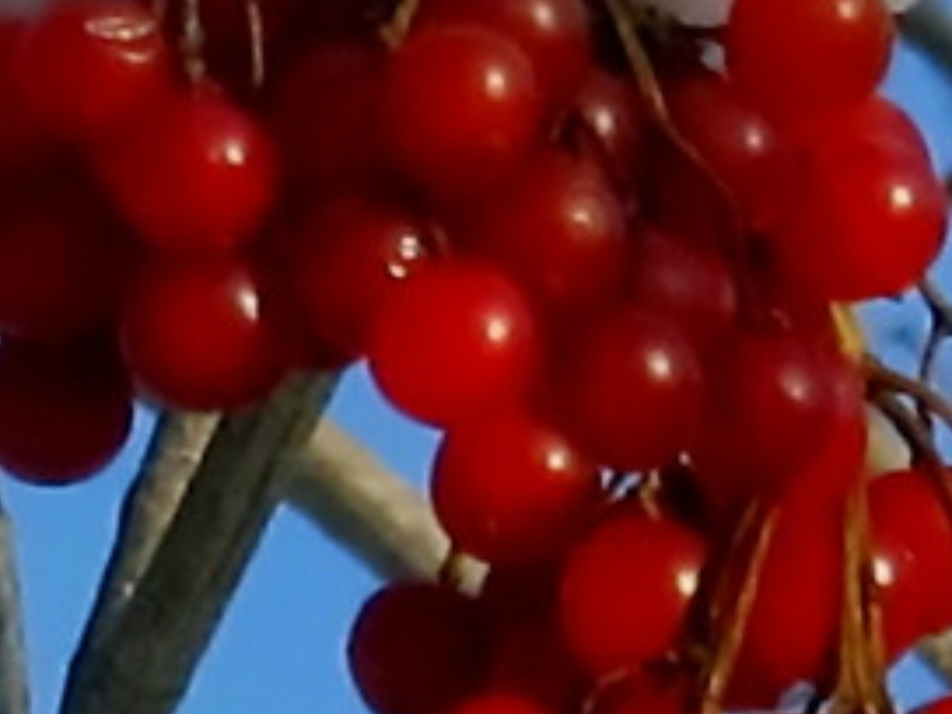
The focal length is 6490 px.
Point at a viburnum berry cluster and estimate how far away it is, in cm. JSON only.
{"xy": [579, 498], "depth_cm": 33.9}
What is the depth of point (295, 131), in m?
0.334
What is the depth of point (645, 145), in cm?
34.0
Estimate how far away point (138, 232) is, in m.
0.332
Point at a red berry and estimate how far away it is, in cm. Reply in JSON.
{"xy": [862, 208], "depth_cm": 33.3}
